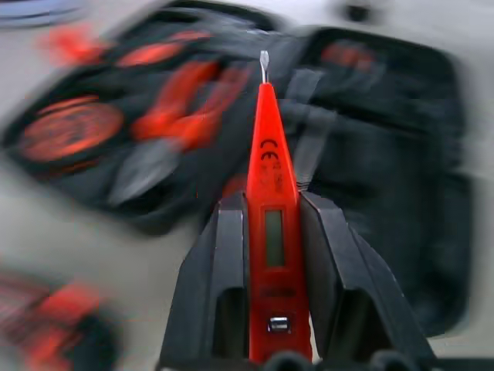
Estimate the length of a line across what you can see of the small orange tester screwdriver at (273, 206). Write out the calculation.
Physical size ~ 1.5 cm
Endpoints: (247, 207), (299, 206)
Size in the image = sqrt((299 - 247)**2 + (207 - 206)**2) = 52 px
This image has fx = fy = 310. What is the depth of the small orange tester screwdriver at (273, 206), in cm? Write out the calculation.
Depth = focal length * physical size / size in the image = 310 * 1.5 / 52 = 8.9 cm
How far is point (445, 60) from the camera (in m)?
0.254
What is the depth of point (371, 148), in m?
0.203
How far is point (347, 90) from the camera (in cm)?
23.7
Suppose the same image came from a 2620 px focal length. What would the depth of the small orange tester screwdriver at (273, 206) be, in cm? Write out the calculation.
Depth = focal length * physical size / size in the image = 2620 * 1.5 / 52 = 75.6 cm
